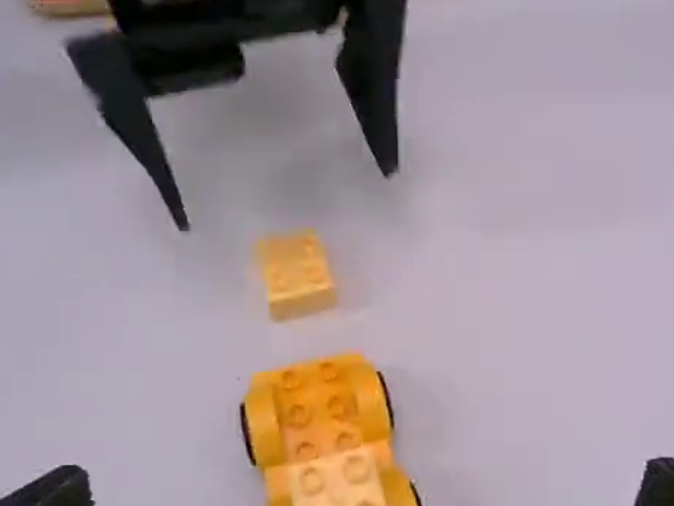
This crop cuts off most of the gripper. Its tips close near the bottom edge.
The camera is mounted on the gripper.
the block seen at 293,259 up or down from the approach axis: Down.
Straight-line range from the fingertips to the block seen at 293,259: 19 cm.
